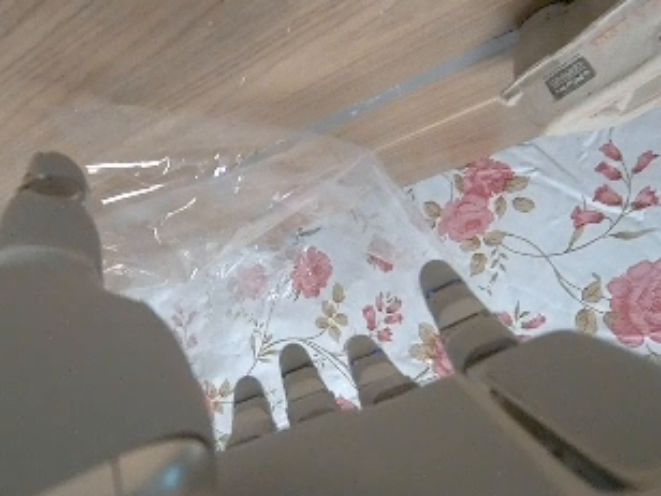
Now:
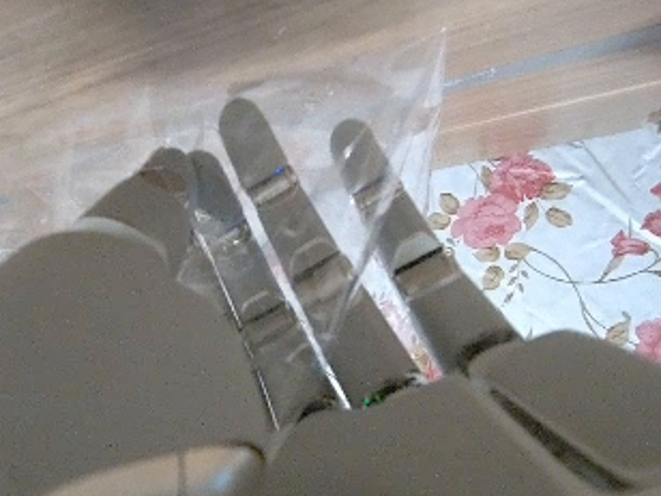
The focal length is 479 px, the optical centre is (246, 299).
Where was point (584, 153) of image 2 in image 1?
[534, 150]
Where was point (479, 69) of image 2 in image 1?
[387, 86]
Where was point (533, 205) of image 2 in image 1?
[500, 198]
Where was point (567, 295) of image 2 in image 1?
[543, 267]
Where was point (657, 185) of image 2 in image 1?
[599, 164]
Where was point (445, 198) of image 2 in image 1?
[428, 205]
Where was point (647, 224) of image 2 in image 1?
[597, 197]
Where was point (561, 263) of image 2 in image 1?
[532, 241]
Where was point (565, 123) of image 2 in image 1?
[496, 124]
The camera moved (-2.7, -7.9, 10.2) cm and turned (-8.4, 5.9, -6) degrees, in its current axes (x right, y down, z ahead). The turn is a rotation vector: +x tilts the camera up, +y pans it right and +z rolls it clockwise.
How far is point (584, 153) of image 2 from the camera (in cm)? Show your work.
Match in image 1: (534, 150)
Lens distortion: small, but non-square pixels can throw off triangulation
Estimated depth ≈ 45.3 cm
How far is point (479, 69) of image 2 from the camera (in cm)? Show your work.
Match in image 1: (387, 86)
Lens distortion: small, but non-square pixels can throw off triangulation
Estimated depth ≈ 22.4 cm
